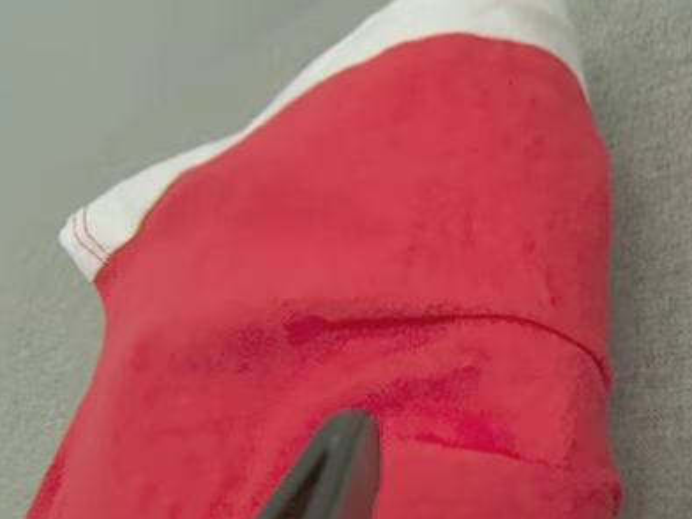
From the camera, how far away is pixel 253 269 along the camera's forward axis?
18.3cm

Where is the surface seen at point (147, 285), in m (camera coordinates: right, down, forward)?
(-0.044, 0.007, 0.213)

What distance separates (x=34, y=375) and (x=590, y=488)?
298 millimetres

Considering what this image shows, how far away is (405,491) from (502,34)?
0.299ft

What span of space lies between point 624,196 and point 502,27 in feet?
0.14

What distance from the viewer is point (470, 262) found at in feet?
0.50

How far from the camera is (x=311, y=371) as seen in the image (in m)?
0.17

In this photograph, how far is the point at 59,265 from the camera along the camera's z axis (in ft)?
1.37

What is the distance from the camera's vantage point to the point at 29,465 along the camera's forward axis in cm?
34.6

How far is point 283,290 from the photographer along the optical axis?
17.4cm

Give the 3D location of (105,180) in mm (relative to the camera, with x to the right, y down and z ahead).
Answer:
(-107, -34, 437)

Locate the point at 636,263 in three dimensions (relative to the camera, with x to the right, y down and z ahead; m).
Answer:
(0.059, 0.001, 0.173)

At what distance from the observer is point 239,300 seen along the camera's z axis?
181 mm

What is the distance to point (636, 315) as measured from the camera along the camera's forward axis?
0.17m

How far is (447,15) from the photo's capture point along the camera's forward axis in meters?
0.18
